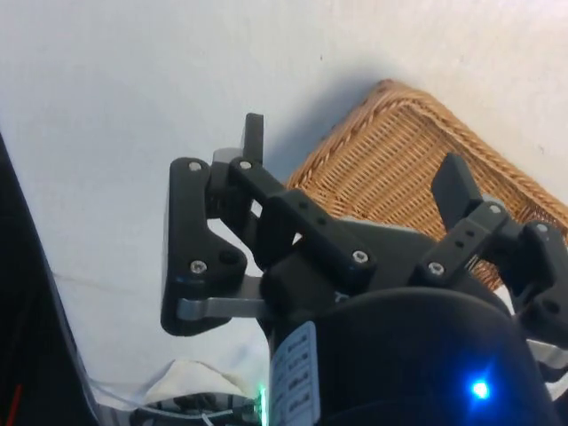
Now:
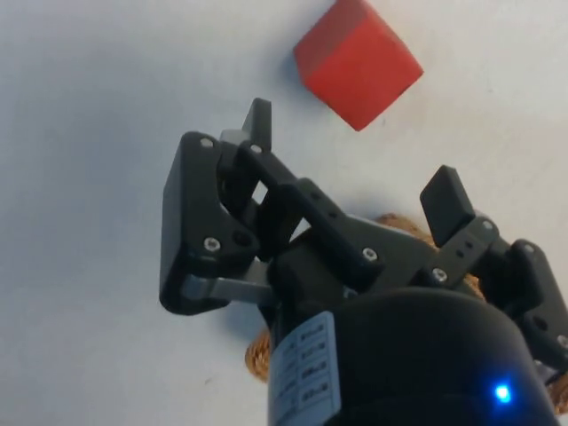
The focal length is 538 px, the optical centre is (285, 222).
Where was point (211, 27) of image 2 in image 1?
out of view
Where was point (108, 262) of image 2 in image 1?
[152, 132]
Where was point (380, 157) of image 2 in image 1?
[374, 25]
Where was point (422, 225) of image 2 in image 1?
[416, 90]
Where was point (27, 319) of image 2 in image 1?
[92, 186]
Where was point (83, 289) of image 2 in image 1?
[134, 158]
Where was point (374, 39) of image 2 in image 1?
out of view
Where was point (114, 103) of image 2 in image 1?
out of view
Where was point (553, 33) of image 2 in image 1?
out of view
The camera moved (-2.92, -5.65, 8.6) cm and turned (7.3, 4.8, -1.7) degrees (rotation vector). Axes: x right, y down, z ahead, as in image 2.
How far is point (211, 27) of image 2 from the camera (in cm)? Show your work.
In image 1: out of view, so can't triangulate
Depth ≈ 32.5 cm
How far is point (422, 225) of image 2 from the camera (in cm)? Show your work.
In image 1: (416, 90)
Lens distortion: small
Corrected for the turn = (416, 90) rotated by (-7.3, -4.8, 1.7) degrees = (369, 166)
Disparity in y = 166 - 225 = -59 px
Pixels from centre = 166 - 222 = -56 px
Depth = (focal length · move down - pixels from centre · move ahead) / disparity = (538 · (-5.65) - (-56) · 8.6) / (-59) = (-3039.7 - (-481.6)) / (-59) = -2558.1 / (-59) = 43.4 cm
